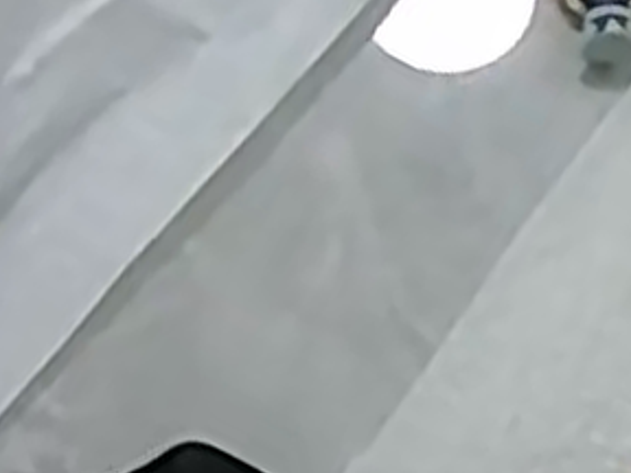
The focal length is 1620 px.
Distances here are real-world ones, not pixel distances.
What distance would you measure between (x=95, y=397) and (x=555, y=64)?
0.376 feet

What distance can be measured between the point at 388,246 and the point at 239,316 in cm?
3.3

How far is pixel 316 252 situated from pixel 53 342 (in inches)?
2.15

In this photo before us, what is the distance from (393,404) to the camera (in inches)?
12.59

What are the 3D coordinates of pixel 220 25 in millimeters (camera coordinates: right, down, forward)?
(-20, -44, 336)

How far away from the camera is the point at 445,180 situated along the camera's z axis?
33.0 cm

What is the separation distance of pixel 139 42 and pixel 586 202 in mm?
97

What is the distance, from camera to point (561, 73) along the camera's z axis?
33.2cm

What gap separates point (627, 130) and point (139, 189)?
0.326ft

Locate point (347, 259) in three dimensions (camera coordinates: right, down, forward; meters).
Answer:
(0.007, 0.005, 0.330)

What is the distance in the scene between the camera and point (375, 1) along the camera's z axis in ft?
1.100

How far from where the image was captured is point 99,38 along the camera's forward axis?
334mm

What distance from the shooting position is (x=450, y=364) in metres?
0.320

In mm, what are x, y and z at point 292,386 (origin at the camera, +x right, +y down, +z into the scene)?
(-4, 29, 325)

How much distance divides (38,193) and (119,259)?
23 millimetres

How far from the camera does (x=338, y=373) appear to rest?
0.324m

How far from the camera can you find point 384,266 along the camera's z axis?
0.328 metres

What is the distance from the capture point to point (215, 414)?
32.7 centimetres
